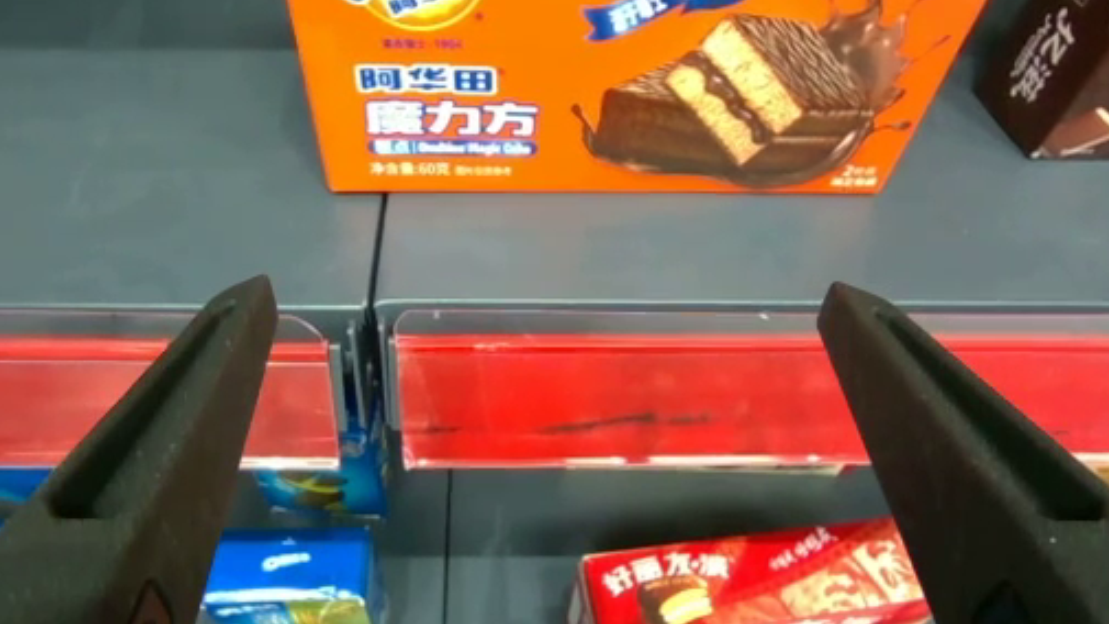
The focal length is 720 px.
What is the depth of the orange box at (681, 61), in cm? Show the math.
True size ≈ 17.7 cm
Edge pixels: (301, 61), (954, 61)
Apparent size = 954 - 301 = 653 px
Depth = focal length × true size / apparent size = 720 × 17.7 / 653 = 19.5 cm
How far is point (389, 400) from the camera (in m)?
0.202
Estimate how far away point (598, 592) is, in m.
0.450
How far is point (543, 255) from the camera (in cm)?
21.1
